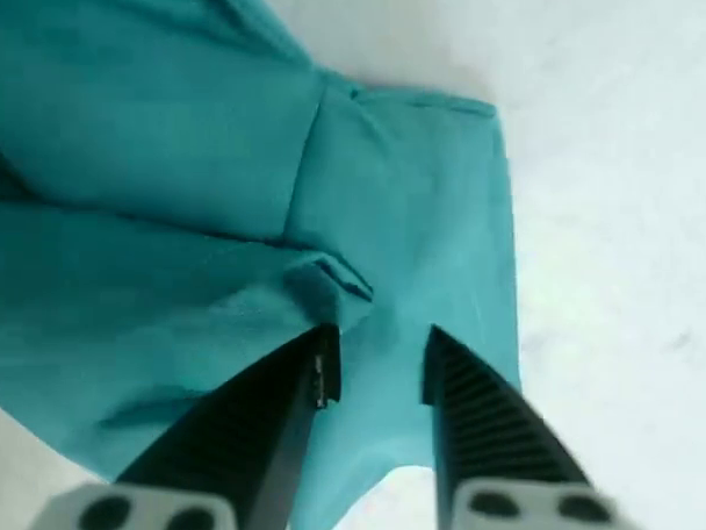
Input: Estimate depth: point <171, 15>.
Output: 0.126 meters
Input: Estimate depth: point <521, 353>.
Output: 0.165 meters
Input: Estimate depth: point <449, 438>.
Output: 0.094 meters
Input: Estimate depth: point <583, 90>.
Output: 0.138 meters
